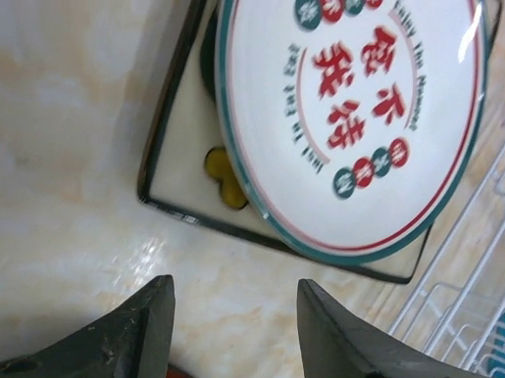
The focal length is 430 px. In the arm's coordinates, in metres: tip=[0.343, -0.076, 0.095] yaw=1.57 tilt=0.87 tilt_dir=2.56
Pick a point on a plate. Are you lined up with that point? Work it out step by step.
Plate: at (351, 75)
Going straight down, the gripper lands at: (149, 251)
Gap right in the picture ≈ 0.112 m
Gap up in the picture ≈ 0.092 m
Picture right, in the arm's axes = (cos(yaw), sin(yaw)) = (cos(1.57), sin(1.57)) = (0.001, 1.000)
Picture up, in the arm's axes = (-sin(yaw), cos(yaw)) = (-1.000, 0.001)
Move = gap right × picture right + gap up × picture up = 0.112 × (0.001, 1.000) + 0.092 × (-1.000, 0.001) = (-0.092, 0.112) m
Goal = tip + move = (0.343, -0.076) + (-0.092, 0.112) = (0.251, 0.036) m
Length of the move = √((-0.092)² + 0.112²) = 0.145 m
Lined up (within 0.02 m)? 0.145 ≥ 0.02, so no
